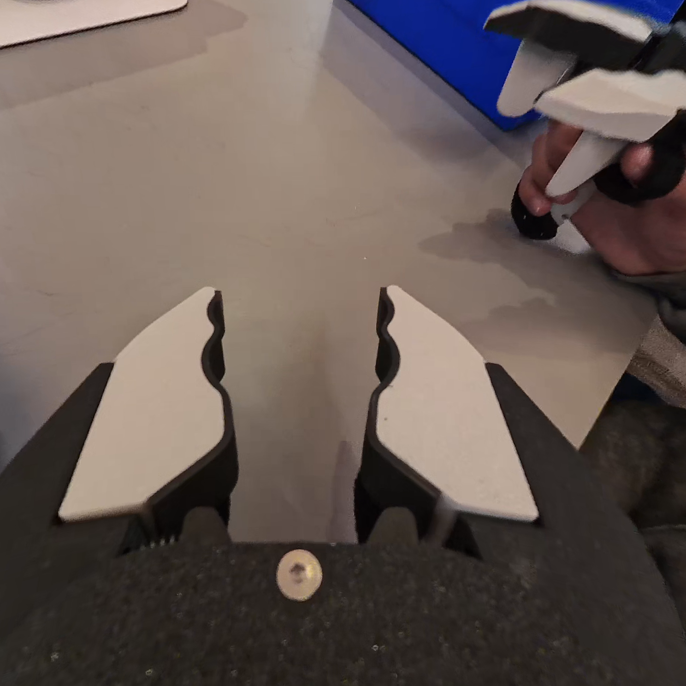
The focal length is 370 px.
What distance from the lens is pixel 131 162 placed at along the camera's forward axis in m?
0.236

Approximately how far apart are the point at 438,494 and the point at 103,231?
9.41 inches

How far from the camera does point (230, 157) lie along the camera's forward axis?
262 mm

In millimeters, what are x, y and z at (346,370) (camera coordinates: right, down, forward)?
(0, 15, 222)

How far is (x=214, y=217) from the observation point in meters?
0.237

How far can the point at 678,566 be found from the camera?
0.263 meters

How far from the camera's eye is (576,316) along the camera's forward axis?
289 mm

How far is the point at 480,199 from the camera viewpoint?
316 millimetres

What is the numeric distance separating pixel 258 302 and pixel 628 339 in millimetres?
267

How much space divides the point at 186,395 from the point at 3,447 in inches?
5.91

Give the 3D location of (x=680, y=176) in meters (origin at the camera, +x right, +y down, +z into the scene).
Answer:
(0.167, -0.086, 0.202)

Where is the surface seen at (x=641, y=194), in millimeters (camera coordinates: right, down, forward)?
(157, -81, 213)

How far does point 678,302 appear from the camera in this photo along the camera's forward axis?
0.306m

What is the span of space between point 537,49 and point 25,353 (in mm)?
323

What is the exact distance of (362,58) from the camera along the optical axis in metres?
0.359

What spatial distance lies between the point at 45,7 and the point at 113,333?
0.314 m

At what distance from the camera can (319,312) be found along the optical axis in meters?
0.232
